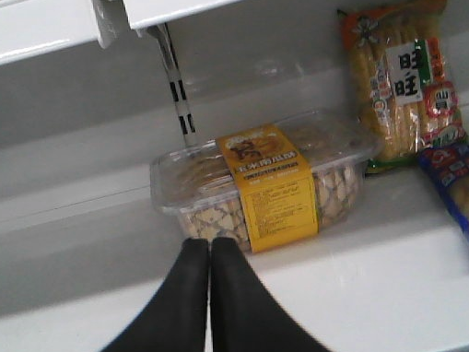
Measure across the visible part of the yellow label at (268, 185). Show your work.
True span ≈ 7.1 cm
Endpoints: (240, 195), (310, 172)
Span in the image = sqrt((310 - 240)^2 + (195 - 172)^2) = 74 px
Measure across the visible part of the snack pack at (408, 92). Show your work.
True span ≈ 18.0 cm
Endpoints: (392, 5), (420, 150)
Span in the image = sqrt((420 - 392)^2 + (150 - 5)^2) = 148 px
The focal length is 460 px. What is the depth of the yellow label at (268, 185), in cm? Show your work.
Depth = focal length * true span / span in the image = 460 * 7.1 / 74 = 44.1 cm
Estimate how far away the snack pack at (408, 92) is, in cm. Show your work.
Depth = focal length * true span / span in the image = 460 * 18.0 / 148 = 55.9 cm
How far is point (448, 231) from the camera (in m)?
0.441
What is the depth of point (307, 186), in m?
0.444
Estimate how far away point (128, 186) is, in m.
0.675
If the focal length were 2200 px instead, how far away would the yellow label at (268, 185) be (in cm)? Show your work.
Depth = focal length * true span / span in the image = 2200 * 7.1 / 74 = 211.1 cm
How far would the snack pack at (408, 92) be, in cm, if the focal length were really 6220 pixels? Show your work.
Depth = focal length * true span / span in the image = 6220 * 18.0 / 148 = 756.5 cm
